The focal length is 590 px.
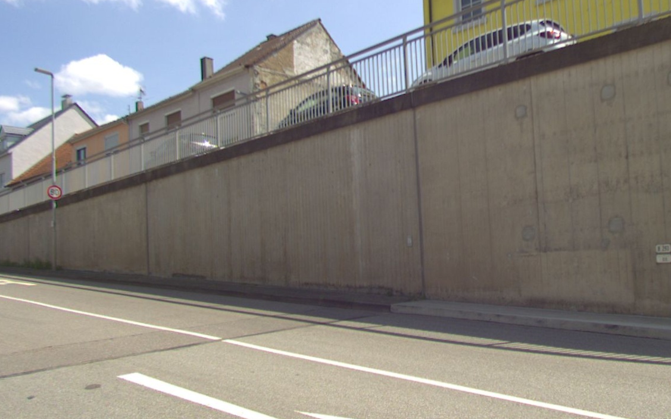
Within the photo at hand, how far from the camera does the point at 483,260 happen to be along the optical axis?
35.9ft

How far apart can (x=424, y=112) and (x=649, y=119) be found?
447cm

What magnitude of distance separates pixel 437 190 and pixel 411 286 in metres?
2.03

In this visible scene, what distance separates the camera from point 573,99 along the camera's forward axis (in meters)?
9.81

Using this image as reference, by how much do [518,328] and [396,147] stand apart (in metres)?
5.12

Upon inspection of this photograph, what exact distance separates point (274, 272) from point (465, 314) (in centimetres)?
678

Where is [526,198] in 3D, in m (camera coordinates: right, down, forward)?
(3.40, -0.20, 10.31)

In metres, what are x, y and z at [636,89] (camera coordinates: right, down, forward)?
(4.76, -1.85, 9.01)

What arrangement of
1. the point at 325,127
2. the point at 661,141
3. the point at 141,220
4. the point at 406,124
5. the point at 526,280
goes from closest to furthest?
the point at 661,141
the point at 526,280
the point at 406,124
the point at 325,127
the point at 141,220

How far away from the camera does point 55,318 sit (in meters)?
12.0

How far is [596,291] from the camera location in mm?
9323

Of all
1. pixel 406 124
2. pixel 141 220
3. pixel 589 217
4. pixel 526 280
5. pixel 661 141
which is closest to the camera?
pixel 661 141

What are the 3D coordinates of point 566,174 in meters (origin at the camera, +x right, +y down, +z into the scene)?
(3.95, -0.59, 9.81)

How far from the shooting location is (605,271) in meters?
9.23

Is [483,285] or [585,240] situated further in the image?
[483,285]

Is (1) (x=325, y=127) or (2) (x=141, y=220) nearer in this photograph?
(1) (x=325, y=127)

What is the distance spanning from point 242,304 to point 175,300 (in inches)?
79.2

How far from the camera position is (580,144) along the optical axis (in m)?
9.65

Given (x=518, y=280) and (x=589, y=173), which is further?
(x=518, y=280)

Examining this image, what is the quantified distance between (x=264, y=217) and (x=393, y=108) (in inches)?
204

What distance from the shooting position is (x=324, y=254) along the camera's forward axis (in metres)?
14.2

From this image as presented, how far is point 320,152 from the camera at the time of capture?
1444cm

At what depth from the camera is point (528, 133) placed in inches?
407
